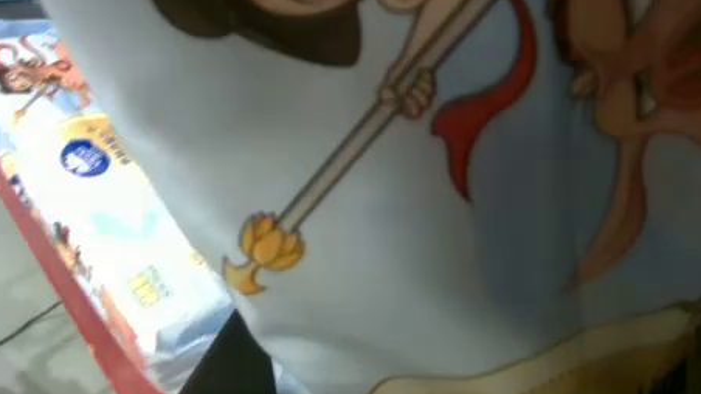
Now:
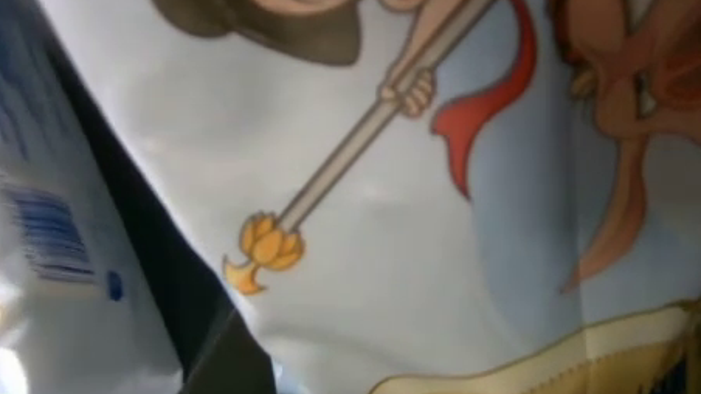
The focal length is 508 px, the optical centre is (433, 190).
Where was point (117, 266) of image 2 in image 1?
hidden
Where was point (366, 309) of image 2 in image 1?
moved
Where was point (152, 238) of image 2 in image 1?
hidden
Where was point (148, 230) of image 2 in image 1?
hidden
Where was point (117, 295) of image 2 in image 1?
hidden
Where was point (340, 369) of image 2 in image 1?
moved
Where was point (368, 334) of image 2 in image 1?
moved
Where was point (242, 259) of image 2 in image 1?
on the gripper
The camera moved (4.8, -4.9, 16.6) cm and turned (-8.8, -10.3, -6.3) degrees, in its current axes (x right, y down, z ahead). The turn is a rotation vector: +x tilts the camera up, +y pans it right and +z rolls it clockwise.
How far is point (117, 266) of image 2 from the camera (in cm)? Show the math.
Match in image 1: hidden, so can't triangulate
Depth ≈ 16.6 cm
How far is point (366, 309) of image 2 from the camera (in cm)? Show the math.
Match in image 1: it moved, so can't triangulate
Depth ≈ 6.0 cm
